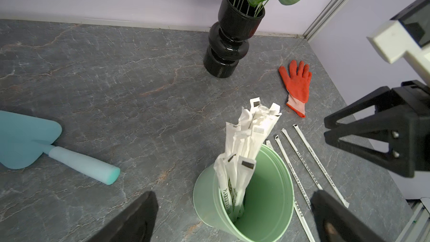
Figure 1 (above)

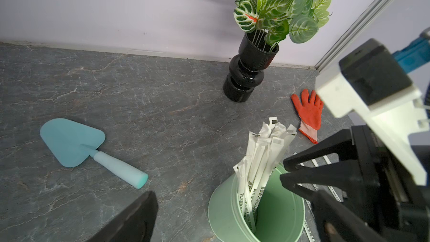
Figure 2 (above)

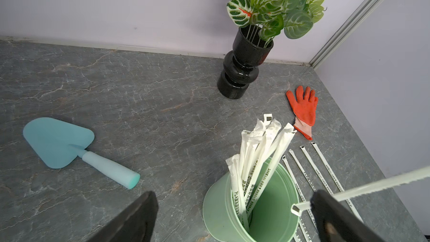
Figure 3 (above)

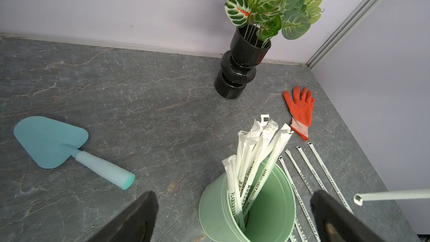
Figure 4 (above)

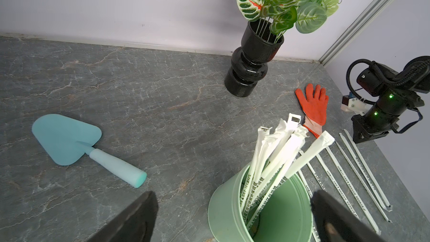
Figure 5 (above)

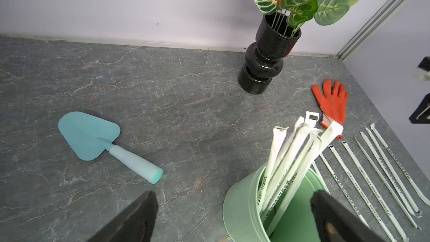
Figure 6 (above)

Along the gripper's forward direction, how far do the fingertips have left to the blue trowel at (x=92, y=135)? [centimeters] 18.1
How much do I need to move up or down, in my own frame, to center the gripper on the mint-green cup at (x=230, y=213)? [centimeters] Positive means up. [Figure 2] -11.6
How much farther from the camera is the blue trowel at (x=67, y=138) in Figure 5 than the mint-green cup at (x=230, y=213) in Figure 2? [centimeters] 7.9
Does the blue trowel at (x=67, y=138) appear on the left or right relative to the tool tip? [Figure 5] left
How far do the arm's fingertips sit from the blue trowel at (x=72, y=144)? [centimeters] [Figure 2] 35.5
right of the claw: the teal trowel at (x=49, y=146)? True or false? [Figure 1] False.
